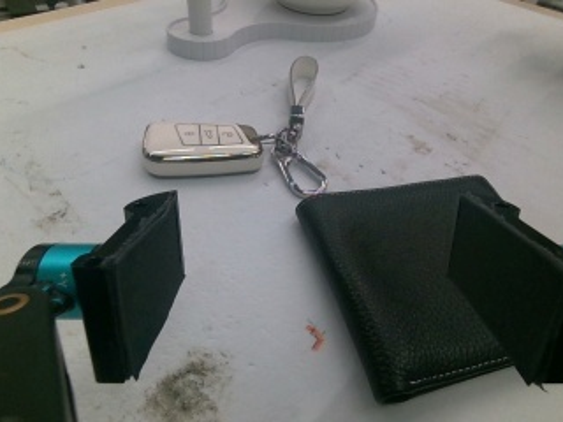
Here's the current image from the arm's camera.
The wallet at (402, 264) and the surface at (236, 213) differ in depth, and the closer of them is the wallet at (402, 264).
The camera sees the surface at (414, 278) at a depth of 16.7 cm.
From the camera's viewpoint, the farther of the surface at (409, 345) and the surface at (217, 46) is the surface at (217, 46).
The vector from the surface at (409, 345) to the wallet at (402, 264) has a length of 3.8 cm.
